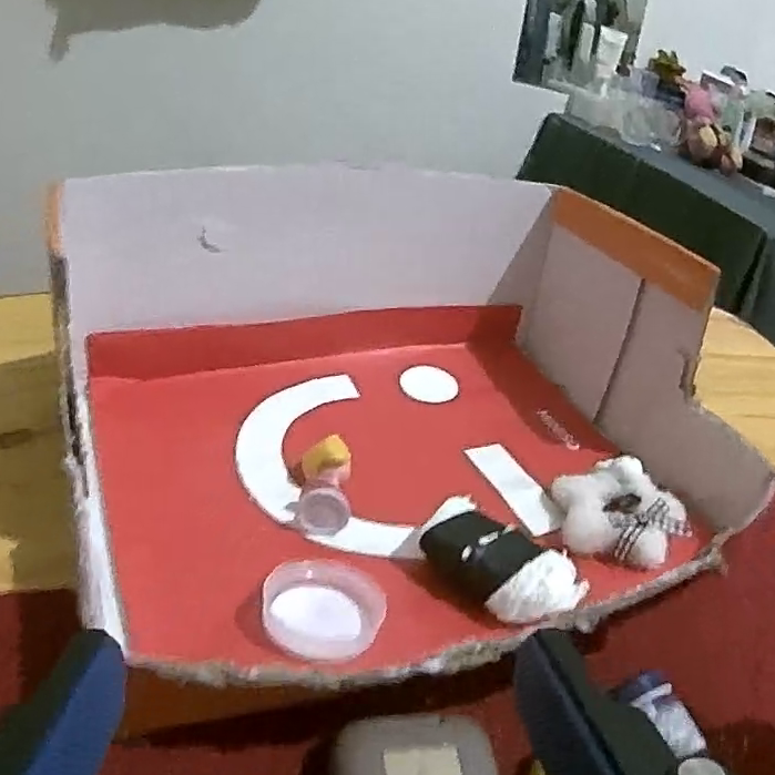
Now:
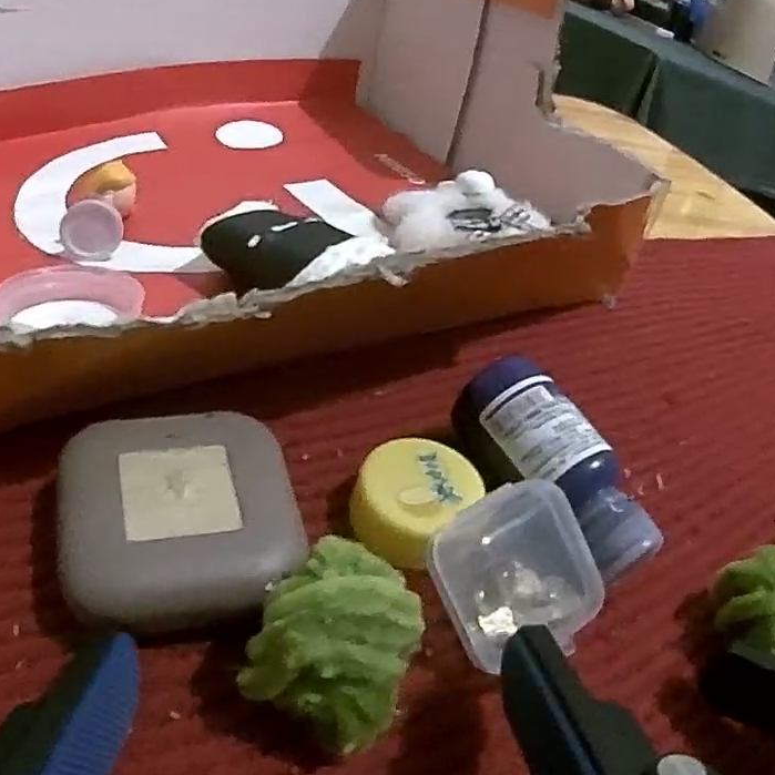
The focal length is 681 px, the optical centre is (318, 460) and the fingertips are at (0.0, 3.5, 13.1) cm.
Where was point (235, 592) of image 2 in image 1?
out of view
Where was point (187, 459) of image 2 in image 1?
[430, 757]
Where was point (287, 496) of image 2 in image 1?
out of view
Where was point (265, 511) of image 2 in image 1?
out of view
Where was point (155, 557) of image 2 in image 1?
out of view
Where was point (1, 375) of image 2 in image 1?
[305, 696]
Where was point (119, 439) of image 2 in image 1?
[381, 739]
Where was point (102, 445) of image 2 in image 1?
[370, 743]
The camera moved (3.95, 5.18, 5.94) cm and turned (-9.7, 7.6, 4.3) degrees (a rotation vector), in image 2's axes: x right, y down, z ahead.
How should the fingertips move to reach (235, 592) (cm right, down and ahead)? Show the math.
Same point in image 1: out of view, so can't triangulate
Depth ≈ 12.1 cm
Right of the camera = (x − centre x) × depth / focal length = (235 − 318) × 12.1 / 681 = -1.5 cm
Down from the camera = (y − centre y) × depth / focal length = (592 − 460) × 12.1 / 681 = 2.3 cm
Offset = (right, down, depth) − fingertips = (-1.5, 2.3, 12.1) − (0.0, 3.5, 13.1) = (-1.5, -1.2, -1.0) cm
Between the fingers? maybe
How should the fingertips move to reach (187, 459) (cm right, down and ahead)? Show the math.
Same point in image 1: (430, 757)
Lens distortion: too large to triangulate
Depth ≈ 13.7 cm
Right of the camera = (x − centre x) × depth / focal length = (187 − 318) × 13.7 / 681 = -2.6 cm
Down from the camera = (y − centre y) × depth / focal length = (459 − 460) × 13.7 / 681 = 0.0 cm
Offset = (right, down, depth) − fingertips = (-2.6, 0.0, 13.7) − (0.0, 3.5, 13.1) = (-2.6, -3.5, 0.6) cm
Between the fingers? no
